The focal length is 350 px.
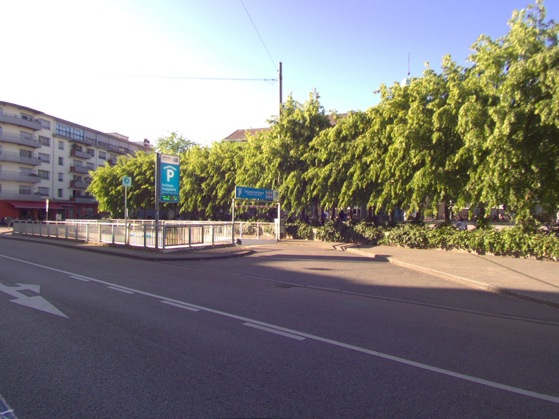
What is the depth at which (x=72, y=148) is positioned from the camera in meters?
62.2

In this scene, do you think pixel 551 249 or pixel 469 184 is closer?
pixel 551 249

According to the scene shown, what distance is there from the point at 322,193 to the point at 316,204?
3.69 m

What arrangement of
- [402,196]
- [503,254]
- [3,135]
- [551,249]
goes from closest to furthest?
[551,249], [503,254], [402,196], [3,135]

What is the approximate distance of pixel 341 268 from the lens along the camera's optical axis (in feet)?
34.7

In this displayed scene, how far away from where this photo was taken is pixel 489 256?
1253 centimetres

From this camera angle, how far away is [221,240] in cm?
1601

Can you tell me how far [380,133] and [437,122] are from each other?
319cm

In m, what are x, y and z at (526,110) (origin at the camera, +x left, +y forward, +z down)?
(-7.69, 11.46, -3.00)

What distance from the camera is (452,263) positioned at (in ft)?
36.4

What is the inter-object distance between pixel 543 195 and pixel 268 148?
12.5 metres

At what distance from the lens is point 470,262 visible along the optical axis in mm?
11212

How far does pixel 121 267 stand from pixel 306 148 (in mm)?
13523

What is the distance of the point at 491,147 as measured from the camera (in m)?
12.2

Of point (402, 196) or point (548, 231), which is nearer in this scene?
point (548, 231)

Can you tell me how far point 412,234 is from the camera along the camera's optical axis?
599 inches

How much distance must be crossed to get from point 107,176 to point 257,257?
27.2 meters

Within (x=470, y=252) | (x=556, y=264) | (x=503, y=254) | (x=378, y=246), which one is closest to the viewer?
(x=556, y=264)

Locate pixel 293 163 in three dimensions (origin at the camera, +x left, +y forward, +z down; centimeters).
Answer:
(-84, 2081, -264)

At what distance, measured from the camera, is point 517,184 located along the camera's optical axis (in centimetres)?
1188

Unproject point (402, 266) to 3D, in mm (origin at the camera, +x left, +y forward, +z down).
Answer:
(-3776, 11078, 1711)

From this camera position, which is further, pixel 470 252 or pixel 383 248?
pixel 383 248

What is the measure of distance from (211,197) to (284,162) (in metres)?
10.9
